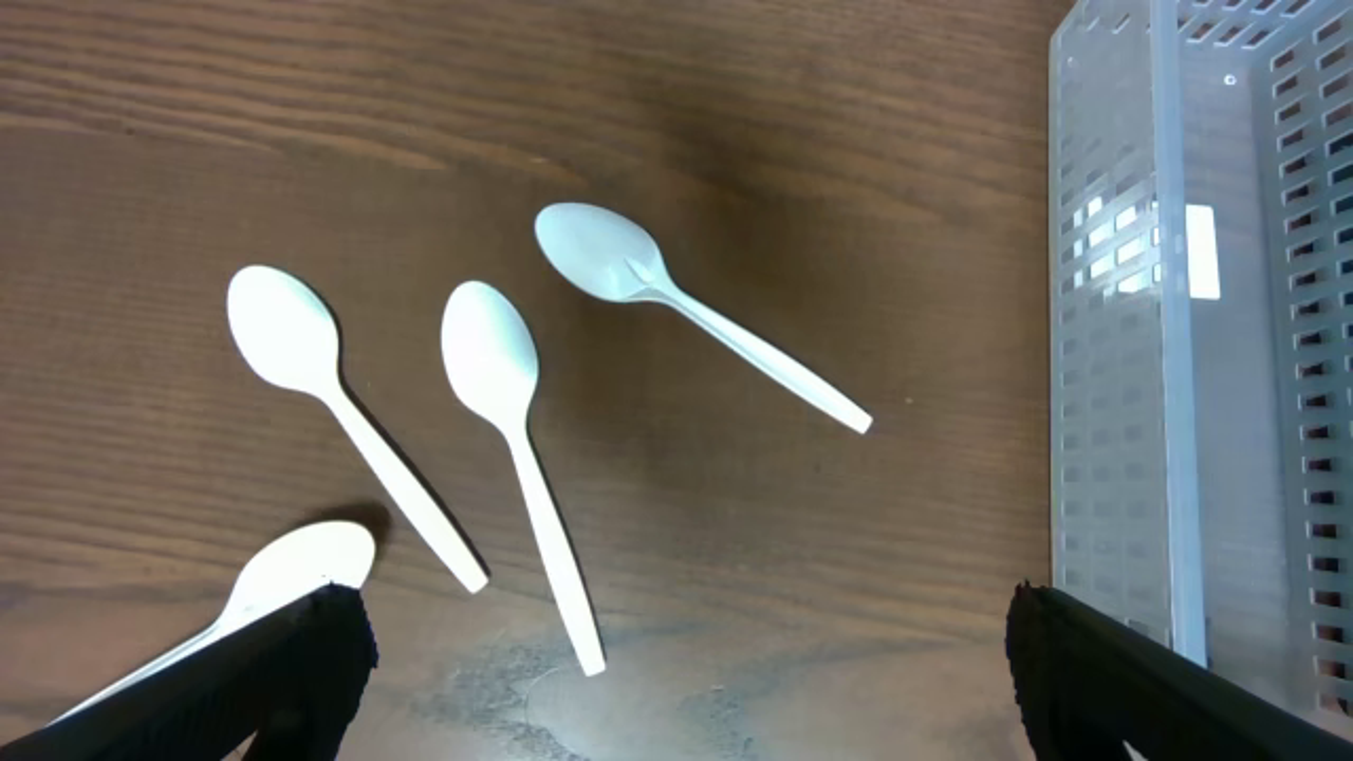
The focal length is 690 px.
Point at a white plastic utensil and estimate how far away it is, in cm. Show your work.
Position in the image: (284, 328)
Opposite edges: (242, 269), (421, 536)
Size in pixels = √((421 − 242)² + (536 − 269)²) = 321 px
True size ≈ 13.7 cm
Distance = focal length × true size / size in pixels = 690 × 13.7 / 321 = 29.4 cm
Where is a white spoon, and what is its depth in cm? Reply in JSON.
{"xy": [491, 360], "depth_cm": 28.5}
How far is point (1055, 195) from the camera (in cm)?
31.2
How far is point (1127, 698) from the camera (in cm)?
7.0
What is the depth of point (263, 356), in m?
0.28
